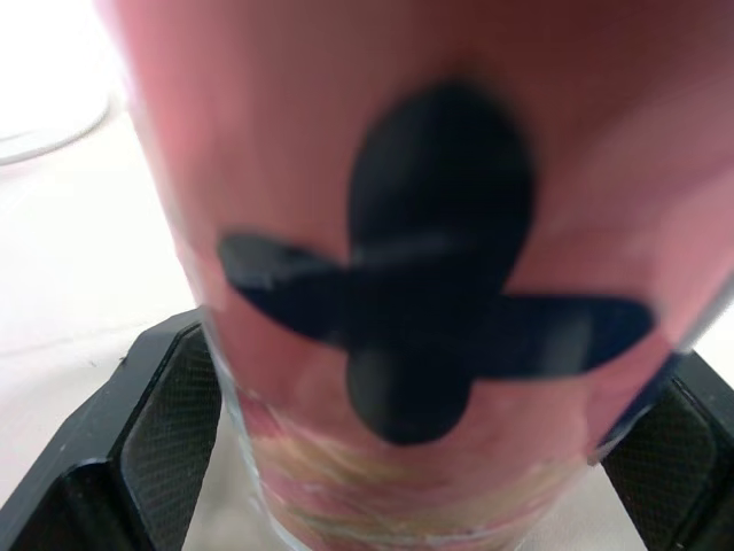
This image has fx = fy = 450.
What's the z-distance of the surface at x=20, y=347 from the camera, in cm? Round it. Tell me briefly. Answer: The surface at x=20, y=347 appears at a camera distance of 11 cm.
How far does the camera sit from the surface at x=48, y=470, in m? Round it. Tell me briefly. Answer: Along the camera's viewing axis, the surface at x=48, y=470 is 0.05 m out.
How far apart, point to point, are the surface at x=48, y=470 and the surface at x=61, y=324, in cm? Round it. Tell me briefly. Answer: Taking depth into account, the surface at x=48, y=470 and the surface at x=61, y=324 are 8 cm apart.
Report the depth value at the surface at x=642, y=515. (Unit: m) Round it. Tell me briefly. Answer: The estimated depth of the surface at x=642, y=515 from the camera is 0.07 m.
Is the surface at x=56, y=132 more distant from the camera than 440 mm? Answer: no
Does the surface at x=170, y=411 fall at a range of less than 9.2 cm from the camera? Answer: yes
